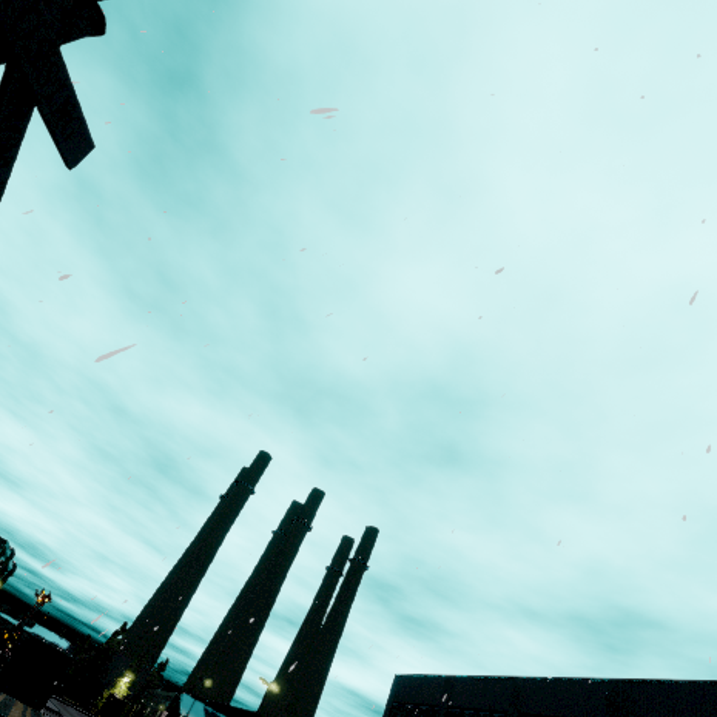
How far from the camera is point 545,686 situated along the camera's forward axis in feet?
109

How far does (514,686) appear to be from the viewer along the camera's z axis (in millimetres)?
35047

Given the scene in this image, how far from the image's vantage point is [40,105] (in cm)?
294

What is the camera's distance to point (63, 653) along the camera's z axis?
2475 centimetres

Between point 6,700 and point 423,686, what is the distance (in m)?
35.3

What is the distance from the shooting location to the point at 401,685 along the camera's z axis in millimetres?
45907

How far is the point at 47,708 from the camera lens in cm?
5441

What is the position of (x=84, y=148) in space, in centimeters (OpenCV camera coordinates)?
(-195, -148, 358)

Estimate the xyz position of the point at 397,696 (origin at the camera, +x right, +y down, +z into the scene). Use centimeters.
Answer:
(374, 3197, 4548)

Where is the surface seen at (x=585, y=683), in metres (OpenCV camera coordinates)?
(14.67, 21.07, 31.01)

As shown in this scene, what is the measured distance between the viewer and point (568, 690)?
3168cm

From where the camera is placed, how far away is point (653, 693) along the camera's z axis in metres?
27.3

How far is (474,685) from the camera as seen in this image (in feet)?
127

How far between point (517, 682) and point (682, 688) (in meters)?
12.1
